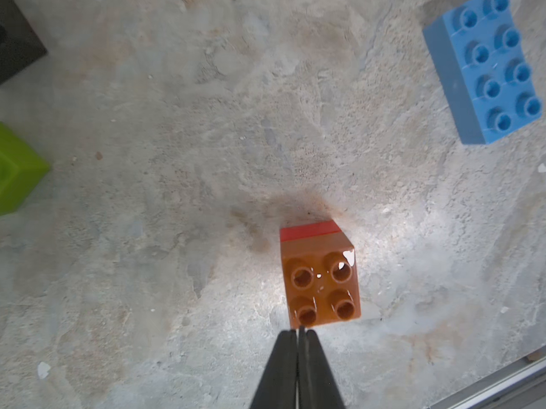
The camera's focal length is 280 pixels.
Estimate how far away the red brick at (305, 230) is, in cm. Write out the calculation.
Real size ≈ 3.0 cm
Edge pixels: (279, 235), (337, 225)
Size in pixels = √((337 - 279)² + (235 - 225)²) = 59 px
Depth = focal length × real size / size in pixels = 280 × 3.0 / 59 = 14.2 cm
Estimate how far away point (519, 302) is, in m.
0.17
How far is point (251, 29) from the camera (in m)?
0.14
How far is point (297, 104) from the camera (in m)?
0.15
